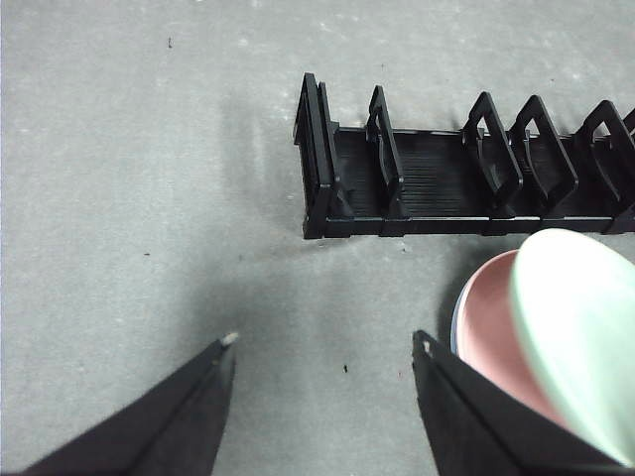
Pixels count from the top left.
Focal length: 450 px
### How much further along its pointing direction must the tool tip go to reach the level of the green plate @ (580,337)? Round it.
Approximately 16 cm.

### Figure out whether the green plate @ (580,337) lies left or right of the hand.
Right.

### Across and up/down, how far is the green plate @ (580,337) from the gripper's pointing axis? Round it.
17 cm to the right, then 10 cm down.

